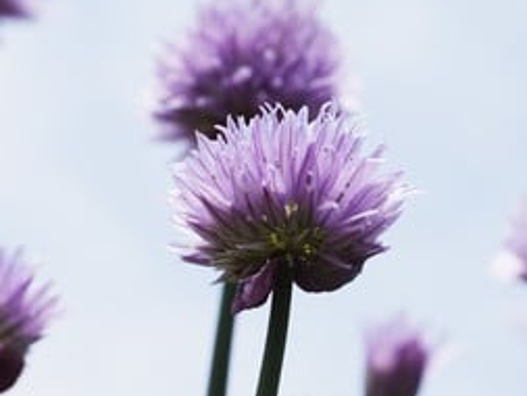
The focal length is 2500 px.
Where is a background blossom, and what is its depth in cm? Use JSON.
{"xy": [246, 63], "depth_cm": 48.5}
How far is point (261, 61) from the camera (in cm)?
48.6
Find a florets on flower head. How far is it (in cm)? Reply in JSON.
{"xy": [286, 201], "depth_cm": 34.1}
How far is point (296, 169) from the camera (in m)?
0.341
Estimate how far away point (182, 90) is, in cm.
48.5
